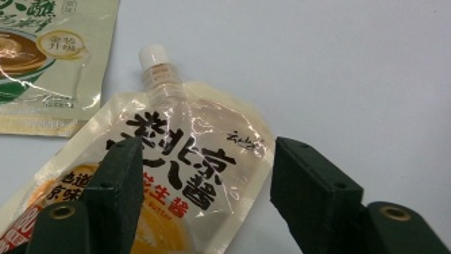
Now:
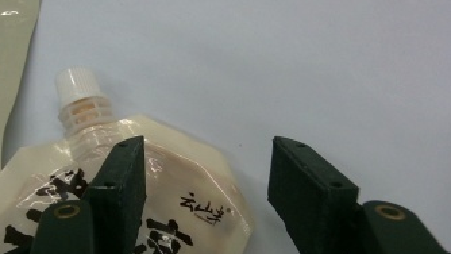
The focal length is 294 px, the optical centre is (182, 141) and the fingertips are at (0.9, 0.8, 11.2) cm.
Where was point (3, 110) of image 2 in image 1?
[98, 71]
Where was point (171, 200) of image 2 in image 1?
[220, 136]
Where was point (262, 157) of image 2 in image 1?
[286, 113]
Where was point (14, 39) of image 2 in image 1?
[102, 27]
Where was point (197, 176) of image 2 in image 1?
[240, 121]
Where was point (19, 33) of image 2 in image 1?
[105, 23]
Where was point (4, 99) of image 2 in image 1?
[98, 64]
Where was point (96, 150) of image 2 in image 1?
[167, 99]
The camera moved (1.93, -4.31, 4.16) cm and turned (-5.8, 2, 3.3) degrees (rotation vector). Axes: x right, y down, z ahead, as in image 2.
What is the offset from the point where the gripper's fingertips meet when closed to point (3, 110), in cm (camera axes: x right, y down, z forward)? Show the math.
Same point in image 1: (98, 71)
Lens distortion: small
Corrected for the turn = (98, 71) rotated by (5.8, -2, -3.3) degrees = (79, 43)
Disparity in x = 79 - 3 = 76 px
Pixels from centre = 79 - 182 = -103 px
Depth = (focal length * move right - pixels from centre * move ahead) / disparity = (294 * 1.93 - (-103) * 4.16) / 76 = (567.42 - (-428.48)) / 76 = 995.9 / 76 = 13.1 cm
Right of the camera = (x - centre x) * depth / focal length = (3 - 182) * 13.1 / 294 = -8.0 cm
Down from the camera = (y - centre y) * depth / focal length = (110 - 141) * 13.1 / 294 = -1.4 cm
From the fingertips = (right, down, depth) - fingertips = (-8.0, -1.4, 13.1) - (0.9, 0.8, 11.2) = (-8.9, -2.2, 1.9) cm
If I closed now, would that point be between the fingertips? no
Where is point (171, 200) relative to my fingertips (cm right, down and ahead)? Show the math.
Same point in image 1: (220, 136)
Lens distortion: small
Corrected for the turn = (220, 136) rotated by (5.8, -2, -3.3) degrees = (209, 104)
Disparity in y = 104 - 200 = -96 px
Pixels from centre = 104 - 141 = -37 px
Depth = (focal length * move down - pixels from centre * move ahead) / disparity = (294 * (-4.31) - (-37) * 4.16) / (-96) = (-1267.14 - (-153.92)) / (-96) = -1113.22 / (-96) = 11.6 cm
Right of the camera = (x - centre x) * depth / focal length = (171 - 182) * 11.6 / 294 = -0.4 cm
Down from the camera = (y - centre y) * depth / focal length = (200 - 141) * 11.6 / 294 = 2.3 cm
From the fingertips = (right, down, depth) - fingertips = (-0.4, 2.3, 11.6) - (0.9, 0.8, 11.2) = (-1.3, 1.5, 0.4) cm
If I closed now, would that point be between the fingertips? maybe
